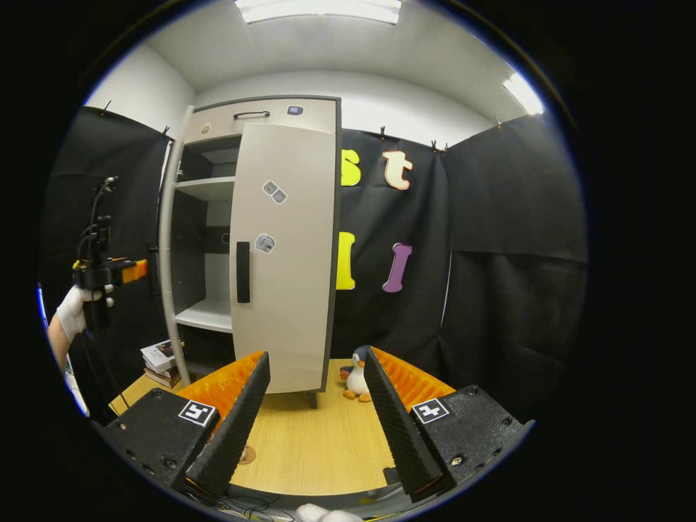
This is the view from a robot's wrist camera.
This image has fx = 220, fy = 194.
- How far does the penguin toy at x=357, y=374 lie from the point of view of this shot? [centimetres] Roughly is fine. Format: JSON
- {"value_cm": 67}
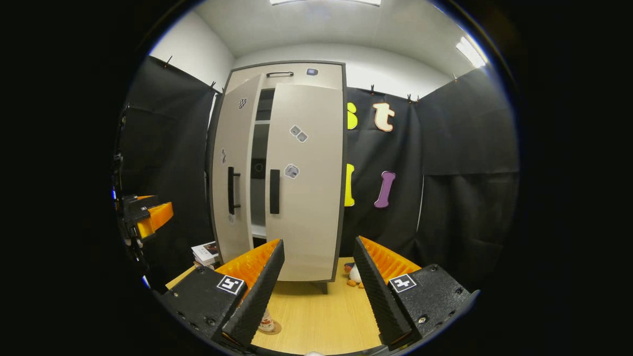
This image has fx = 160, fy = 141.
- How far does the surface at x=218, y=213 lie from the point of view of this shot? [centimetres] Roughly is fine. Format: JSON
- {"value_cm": 53}
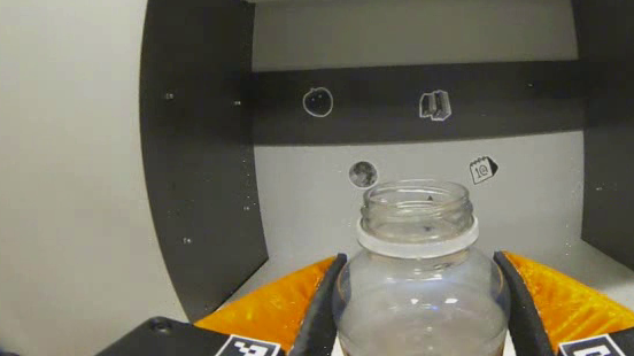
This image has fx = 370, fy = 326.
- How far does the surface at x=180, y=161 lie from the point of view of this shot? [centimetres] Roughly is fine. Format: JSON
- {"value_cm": 33}
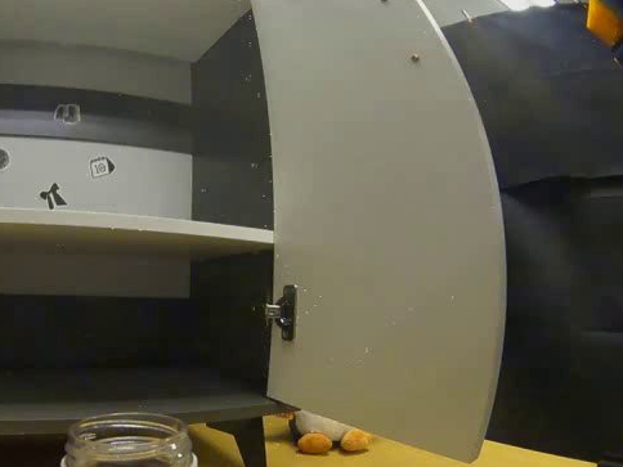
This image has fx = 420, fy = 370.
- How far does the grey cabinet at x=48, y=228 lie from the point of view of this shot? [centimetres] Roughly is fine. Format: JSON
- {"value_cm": 31}
